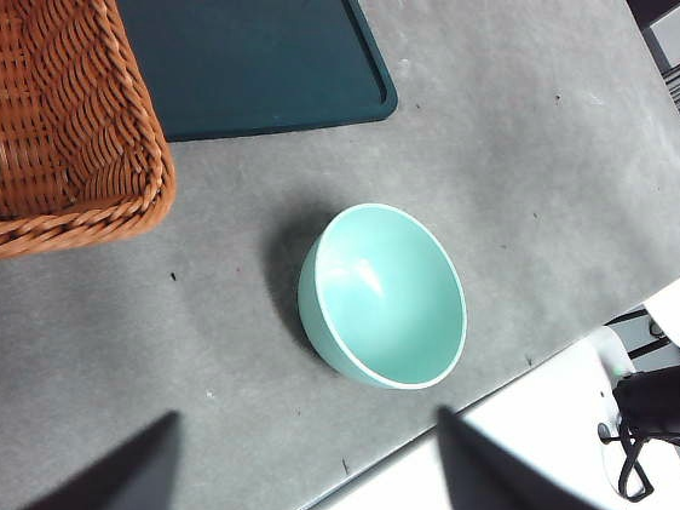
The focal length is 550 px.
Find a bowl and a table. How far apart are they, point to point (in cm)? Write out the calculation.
Bowl: at (385, 297), depth ≈ 40.0 cm
Table: at (157, 328), depth ≈ 30.7 cm
Gap in the image plane ≈ 14.1 cm
Depth gap = 40.0 - 30.7 = 9.3 cm
Straight-line distance = √(gap in the image plane² + depth gap²) = √(14.1² + 9.3²) = 16.9 cm
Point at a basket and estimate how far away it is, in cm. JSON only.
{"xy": [97, 135], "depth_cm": 28.5}
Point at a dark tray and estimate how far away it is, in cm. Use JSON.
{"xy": [254, 62], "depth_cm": 40.8}
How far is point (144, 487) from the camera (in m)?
0.098
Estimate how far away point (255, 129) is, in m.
0.387
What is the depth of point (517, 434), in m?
0.439
